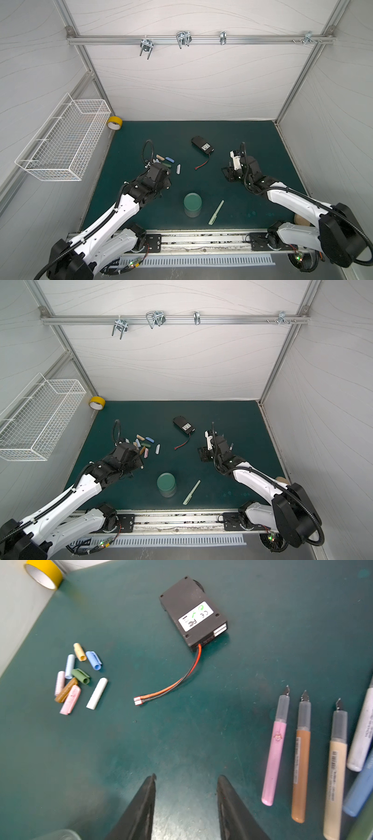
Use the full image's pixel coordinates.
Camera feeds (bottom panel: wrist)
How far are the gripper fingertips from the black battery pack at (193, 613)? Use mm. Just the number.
239
